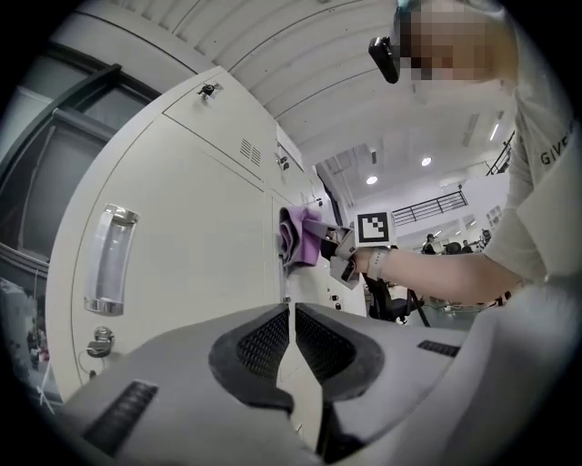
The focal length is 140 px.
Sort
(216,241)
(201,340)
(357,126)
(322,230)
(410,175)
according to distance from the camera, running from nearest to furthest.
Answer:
(201,340) < (216,241) < (322,230) < (357,126) < (410,175)

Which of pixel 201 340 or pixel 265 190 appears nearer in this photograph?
pixel 201 340

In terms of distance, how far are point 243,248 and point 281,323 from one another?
166 millimetres

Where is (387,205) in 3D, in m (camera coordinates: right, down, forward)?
(4.375, -1.267, 5.446)

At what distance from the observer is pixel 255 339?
2.53 inches

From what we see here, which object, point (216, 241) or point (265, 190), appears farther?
point (265, 190)

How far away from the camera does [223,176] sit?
0.762 feet

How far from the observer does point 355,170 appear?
4762 millimetres

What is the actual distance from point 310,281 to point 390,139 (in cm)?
553.8

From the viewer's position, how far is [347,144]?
145.8 cm

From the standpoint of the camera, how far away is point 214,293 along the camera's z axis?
0.165 m

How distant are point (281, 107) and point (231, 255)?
180.3 centimetres

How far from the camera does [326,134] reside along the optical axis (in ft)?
5.025

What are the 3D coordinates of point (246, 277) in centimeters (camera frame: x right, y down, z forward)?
(-7.6, 7.5, 22.2)

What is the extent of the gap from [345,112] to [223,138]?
1804 mm

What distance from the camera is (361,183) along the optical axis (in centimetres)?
535.3

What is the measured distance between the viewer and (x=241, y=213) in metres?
0.251

